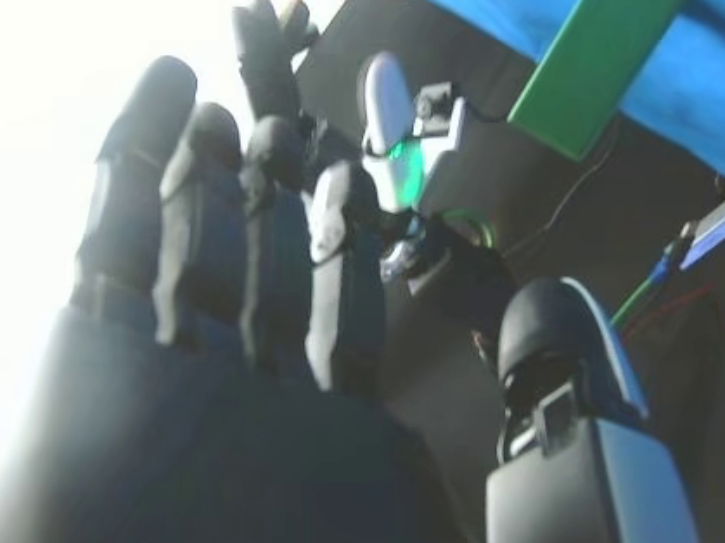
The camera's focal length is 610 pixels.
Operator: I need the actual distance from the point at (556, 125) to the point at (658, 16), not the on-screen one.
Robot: 43 mm
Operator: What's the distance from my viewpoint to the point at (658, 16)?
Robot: 172 mm
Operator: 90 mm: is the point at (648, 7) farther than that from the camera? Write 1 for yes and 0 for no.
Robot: 1
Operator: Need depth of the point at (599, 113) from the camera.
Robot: 184 mm
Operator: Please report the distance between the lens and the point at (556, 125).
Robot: 188 mm
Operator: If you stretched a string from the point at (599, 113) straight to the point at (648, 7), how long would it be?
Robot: 33 mm
